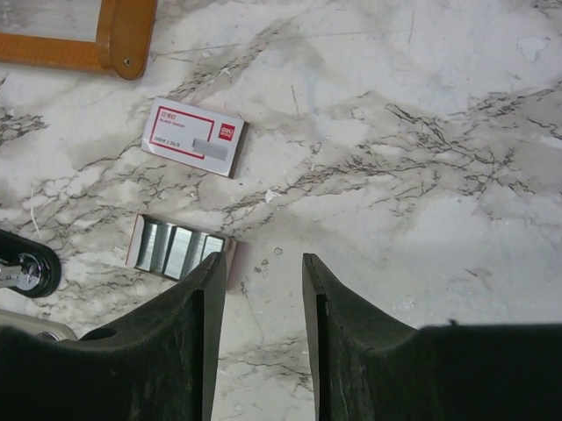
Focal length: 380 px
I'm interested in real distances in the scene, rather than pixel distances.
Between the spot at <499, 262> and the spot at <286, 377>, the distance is 0.152 m.
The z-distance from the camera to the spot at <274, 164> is 0.255 m.
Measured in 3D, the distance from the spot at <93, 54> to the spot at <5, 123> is 0.112 m.
